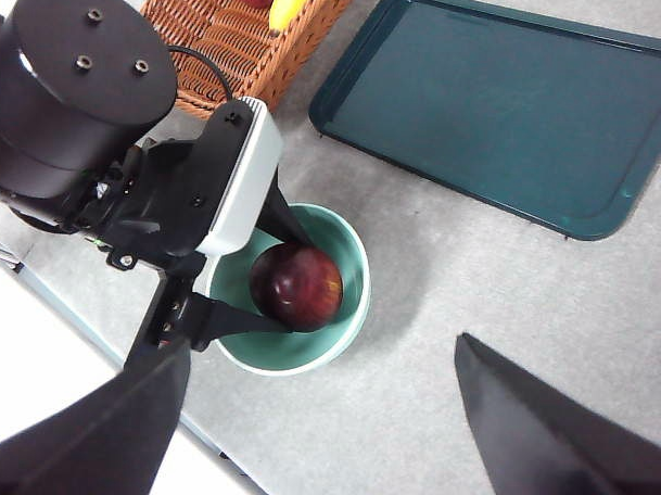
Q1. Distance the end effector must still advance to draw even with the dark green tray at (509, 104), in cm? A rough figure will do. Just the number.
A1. 28

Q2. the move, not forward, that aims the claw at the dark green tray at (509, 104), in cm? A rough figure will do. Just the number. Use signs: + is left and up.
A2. [-14, +3]

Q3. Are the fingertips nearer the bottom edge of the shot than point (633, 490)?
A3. no

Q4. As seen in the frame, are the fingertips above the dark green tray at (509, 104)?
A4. no

